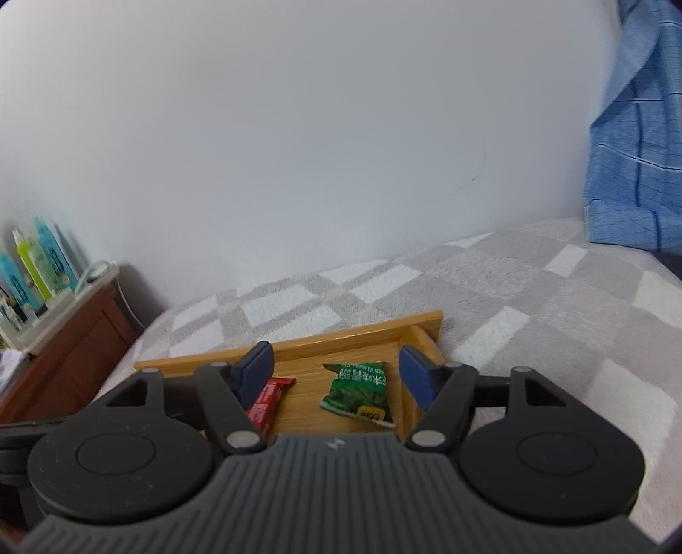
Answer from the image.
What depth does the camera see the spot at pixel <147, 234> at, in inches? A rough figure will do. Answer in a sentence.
The spot at pixel <147, 234> has a depth from the camera of 22 in.
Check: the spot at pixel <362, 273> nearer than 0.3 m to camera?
No.
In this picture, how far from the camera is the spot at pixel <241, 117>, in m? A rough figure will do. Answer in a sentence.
The spot at pixel <241, 117> has a depth from the camera of 0.42 m.
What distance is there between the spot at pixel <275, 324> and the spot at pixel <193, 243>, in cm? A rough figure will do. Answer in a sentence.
The vector from the spot at pixel <275, 324> to the spot at pixel <193, 243> has a length of 27 cm.
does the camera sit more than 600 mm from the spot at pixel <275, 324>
No.
